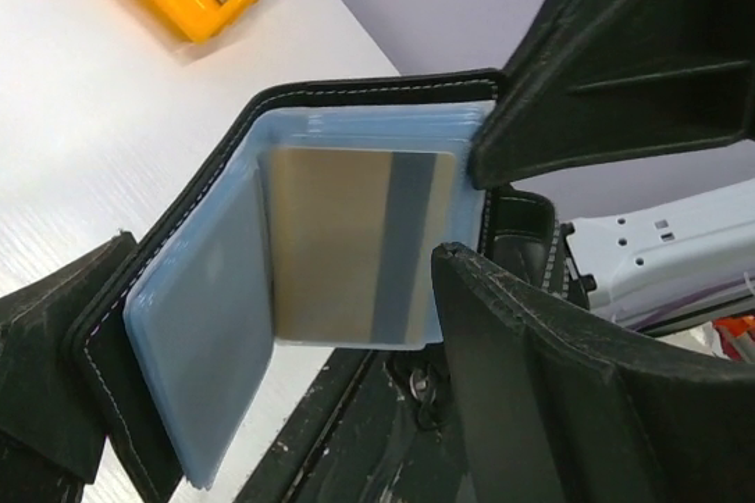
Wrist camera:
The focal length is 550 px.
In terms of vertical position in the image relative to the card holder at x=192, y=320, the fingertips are further up.
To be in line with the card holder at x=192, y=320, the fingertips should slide 0.9in to the left.
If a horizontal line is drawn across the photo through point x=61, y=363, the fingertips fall above it.
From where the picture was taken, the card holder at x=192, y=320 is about 5.1in away.
